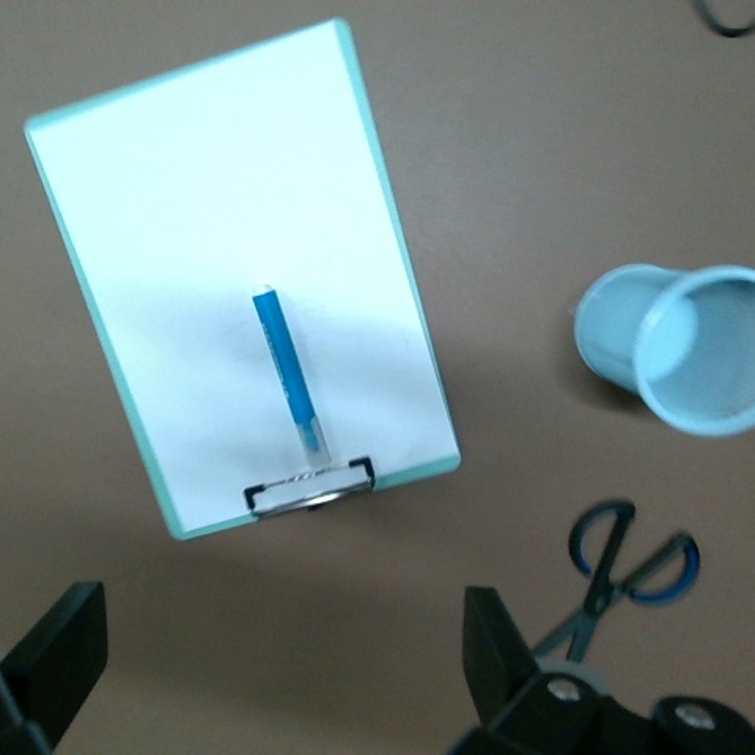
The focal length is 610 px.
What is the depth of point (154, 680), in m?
0.482
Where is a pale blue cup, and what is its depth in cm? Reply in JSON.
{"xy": [710, 342], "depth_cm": 38.4}
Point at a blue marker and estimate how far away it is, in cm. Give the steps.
Position in the image: (266, 299)
Edges: (262, 289), (321, 466)
Apparent size = sqrt((321 - 262)**2 + (466 - 289)**2) = 187 px
Real size ~ 13.3 cm
Depth = focal length * real size / apparent size = 610 * 13.3 / 187 = 43.4 cm
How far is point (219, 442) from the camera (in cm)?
43.9
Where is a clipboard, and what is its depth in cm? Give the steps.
Position in the image: (213, 180)
Edges: (184, 68), (297, 473)
Apparent size = sqrt((297 - 184)**2 + (473 - 68)**2) = 420 px
Real size ~ 28.3 cm
Depth = focal length * real size / apparent size = 610 * 28.3 / 420 = 41.1 cm
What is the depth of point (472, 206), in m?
0.404
